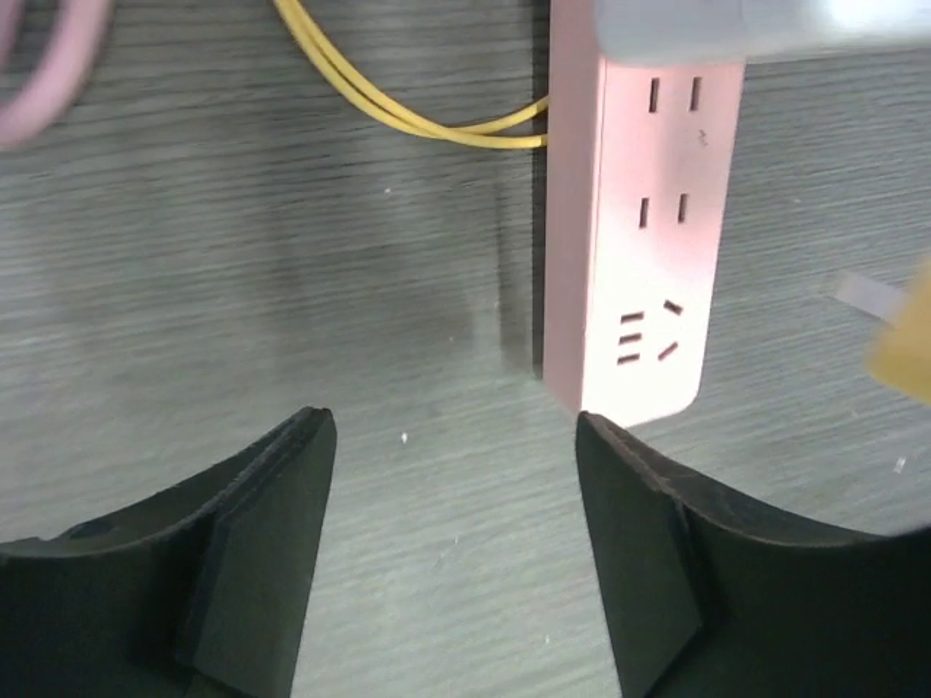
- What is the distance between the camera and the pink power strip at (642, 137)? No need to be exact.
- ~14 cm
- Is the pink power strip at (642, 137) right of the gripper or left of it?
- right
